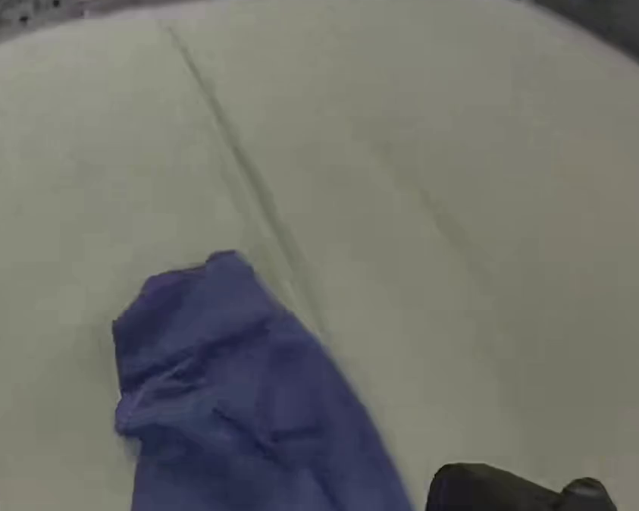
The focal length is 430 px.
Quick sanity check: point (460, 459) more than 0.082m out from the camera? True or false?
true

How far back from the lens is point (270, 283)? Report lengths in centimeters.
about 23.9cm

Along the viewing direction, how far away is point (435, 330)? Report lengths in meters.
about 0.228m

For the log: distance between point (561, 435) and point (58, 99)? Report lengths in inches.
about 20.1in

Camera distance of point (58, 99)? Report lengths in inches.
about 15.0in

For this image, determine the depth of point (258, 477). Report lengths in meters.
about 0.163m

